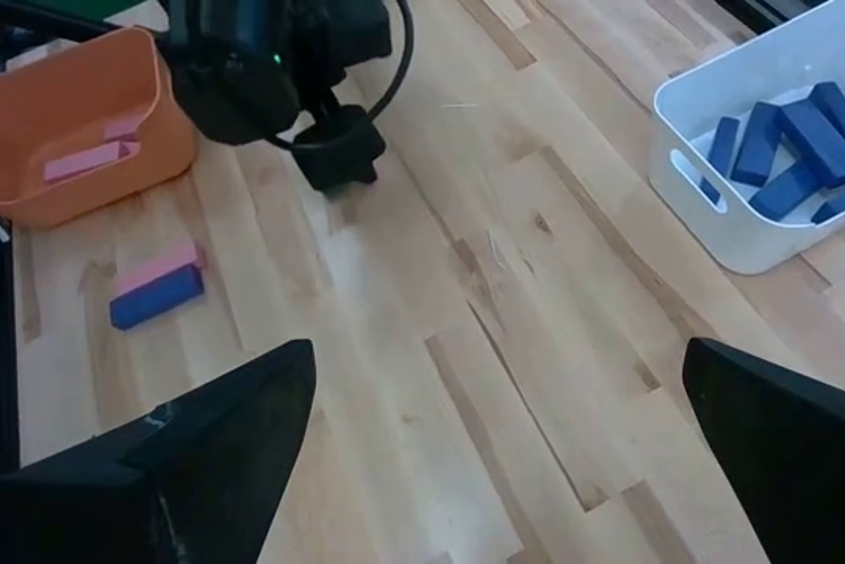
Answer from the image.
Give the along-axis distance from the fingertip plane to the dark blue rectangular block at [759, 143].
31.2 cm.
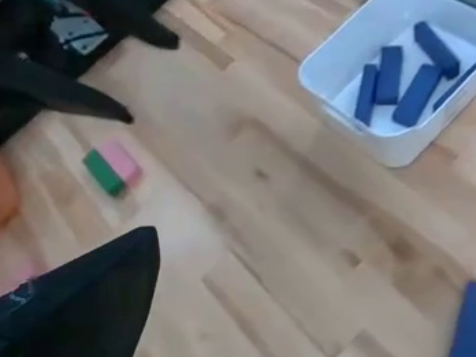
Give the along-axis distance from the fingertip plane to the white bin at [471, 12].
40.6 cm.
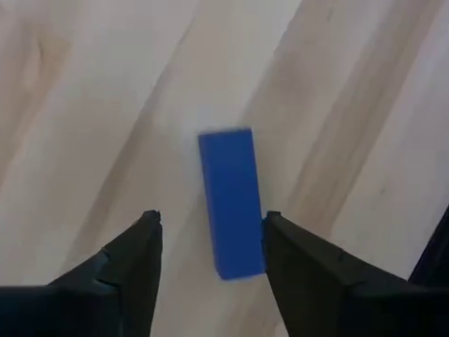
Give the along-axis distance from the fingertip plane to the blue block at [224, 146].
4.7 cm.
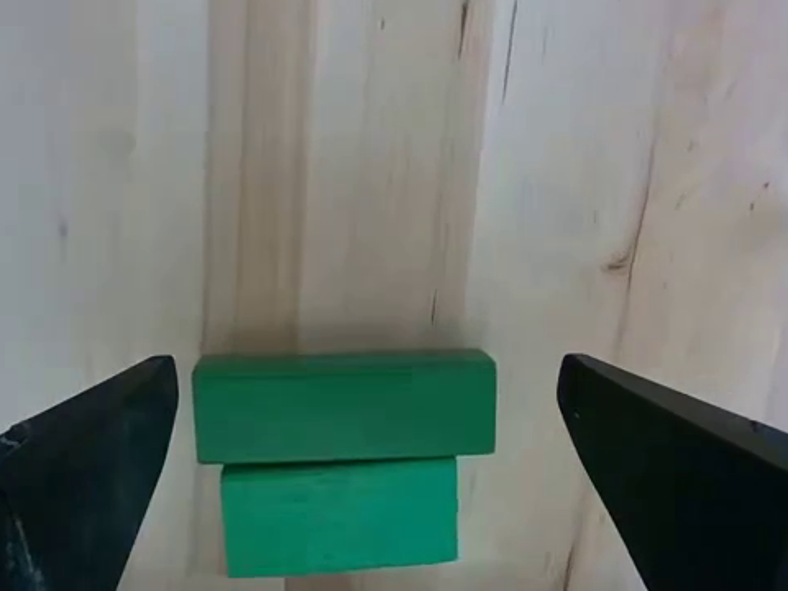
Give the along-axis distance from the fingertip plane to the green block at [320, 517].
1.0 cm.
